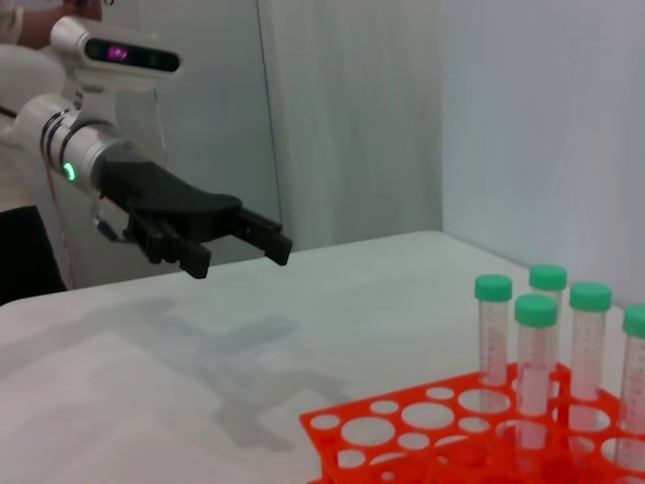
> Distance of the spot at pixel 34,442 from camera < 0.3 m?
No
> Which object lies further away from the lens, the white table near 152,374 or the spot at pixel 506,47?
The spot at pixel 506,47
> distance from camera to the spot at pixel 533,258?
Around 0.74 m
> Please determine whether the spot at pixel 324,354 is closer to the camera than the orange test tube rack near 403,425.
No
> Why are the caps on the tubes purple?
The caps on the tubes are actually green, not purple.
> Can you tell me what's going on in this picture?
A robot arm with a black gripper reaches over a white table where clear capped tubes stand in a red rack.
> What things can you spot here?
I can see a robot arm with a black gripper and a camera, a white table, a red rack, clear tubes with green caps, and part of a person in the background.
